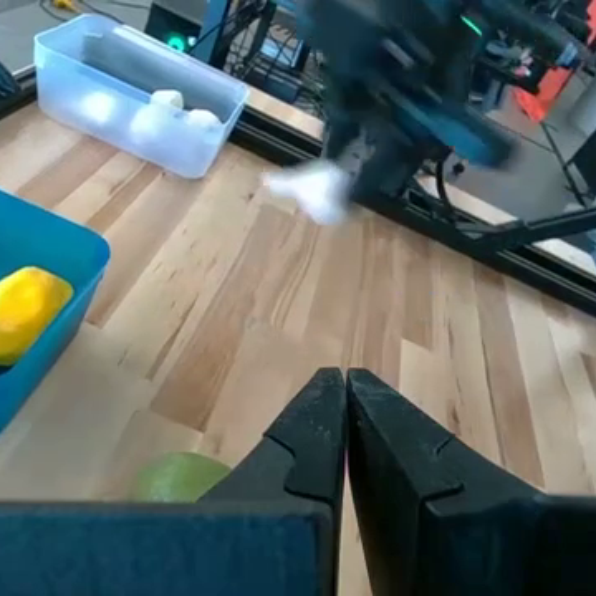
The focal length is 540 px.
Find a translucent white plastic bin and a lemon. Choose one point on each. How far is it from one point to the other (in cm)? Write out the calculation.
Translucent white plastic bin: pixel (100, 47), depth: about 57.4 cm
Lemon: pixel (19, 305), depth: about 28.9 cm
Difference in the image plane: about 28.4 cm
Depth difference = 57.4 - 28.9 = 28.5 cm
Straight-line distance = sqrt(difference in the image plane^2 + depth difference^2) = sqrt(28.4^2 + 28.5^2) = 40.2 cm
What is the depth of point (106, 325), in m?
0.364
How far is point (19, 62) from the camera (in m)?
2.284
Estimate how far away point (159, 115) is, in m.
0.485
